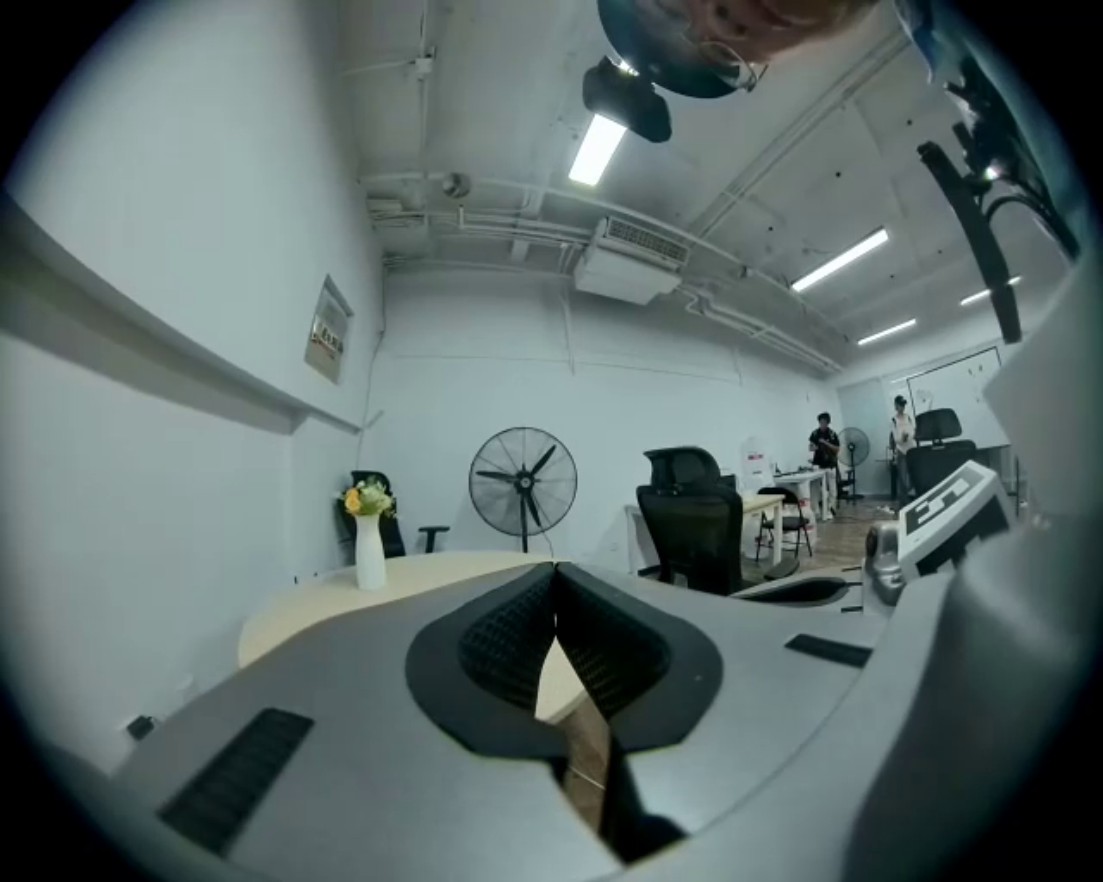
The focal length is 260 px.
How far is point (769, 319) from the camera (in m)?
3.31
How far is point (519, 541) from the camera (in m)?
2.14
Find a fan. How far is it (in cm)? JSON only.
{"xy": [523, 500], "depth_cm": 191.7}
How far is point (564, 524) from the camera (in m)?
2.27
